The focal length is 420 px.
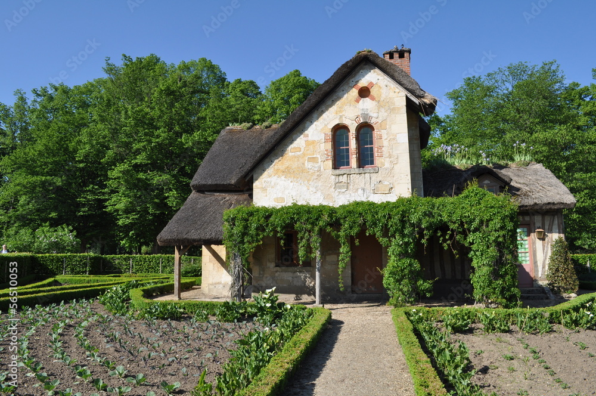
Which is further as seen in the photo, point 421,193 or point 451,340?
point 421,193

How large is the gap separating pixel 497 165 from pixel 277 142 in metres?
10.1

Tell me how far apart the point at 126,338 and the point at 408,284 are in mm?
7088

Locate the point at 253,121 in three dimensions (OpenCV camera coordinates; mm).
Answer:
(-3445, -5817, 32156)

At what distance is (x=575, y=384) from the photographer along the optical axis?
20.0 feet

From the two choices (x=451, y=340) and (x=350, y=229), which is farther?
(x=350, y=229)

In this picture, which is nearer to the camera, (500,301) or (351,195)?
(500,301)

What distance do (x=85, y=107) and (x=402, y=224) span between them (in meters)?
34.2

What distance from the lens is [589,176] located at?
24.3 m

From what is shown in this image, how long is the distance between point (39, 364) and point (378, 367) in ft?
17.0

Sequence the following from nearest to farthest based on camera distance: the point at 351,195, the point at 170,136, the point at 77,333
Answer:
1. the point at 77,333
2. the point at 351,195
3. the point at 170,136

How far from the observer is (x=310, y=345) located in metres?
7.68

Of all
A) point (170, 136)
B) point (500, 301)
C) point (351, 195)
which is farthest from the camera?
point (170, 136)

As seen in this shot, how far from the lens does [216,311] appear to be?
1030cm

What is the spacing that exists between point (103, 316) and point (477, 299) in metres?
9.43

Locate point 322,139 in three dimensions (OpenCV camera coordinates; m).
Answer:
(0.81, -1.91, 13.82)

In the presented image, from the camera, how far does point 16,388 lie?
18.6 feet

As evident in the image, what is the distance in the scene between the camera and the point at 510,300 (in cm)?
1098

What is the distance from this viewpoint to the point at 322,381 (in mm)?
6328

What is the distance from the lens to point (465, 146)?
2914 centimetres

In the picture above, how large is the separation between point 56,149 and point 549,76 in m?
35.5

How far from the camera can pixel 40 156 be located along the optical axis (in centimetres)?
3014

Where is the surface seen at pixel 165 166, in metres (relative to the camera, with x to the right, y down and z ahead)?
(-9.24, -2.19, 29.39)
